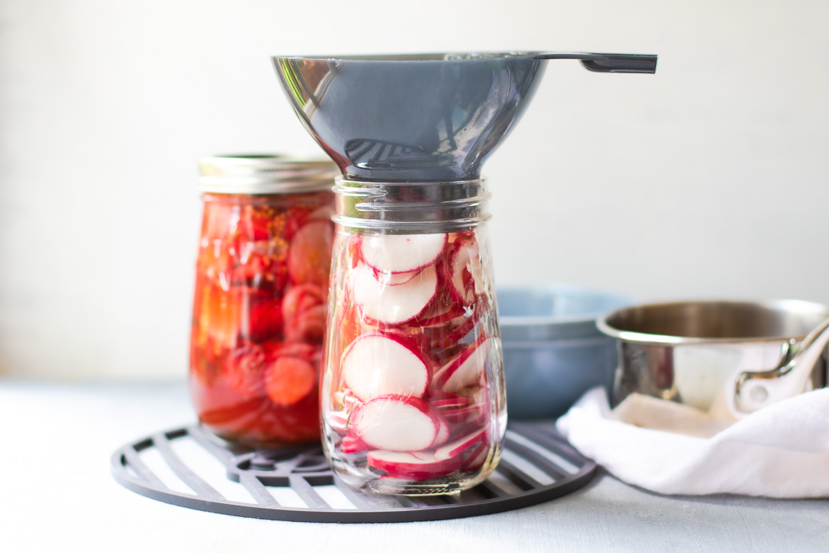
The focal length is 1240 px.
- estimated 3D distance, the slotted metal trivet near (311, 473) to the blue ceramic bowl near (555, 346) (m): 0.192
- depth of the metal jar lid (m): 0.719
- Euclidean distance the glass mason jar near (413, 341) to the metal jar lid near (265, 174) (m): 0.152
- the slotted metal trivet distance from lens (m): 0.703
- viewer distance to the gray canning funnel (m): 0.615
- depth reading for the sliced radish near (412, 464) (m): 0.644
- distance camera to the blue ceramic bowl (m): 0.804
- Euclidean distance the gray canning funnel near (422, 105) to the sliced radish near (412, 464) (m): 0.184
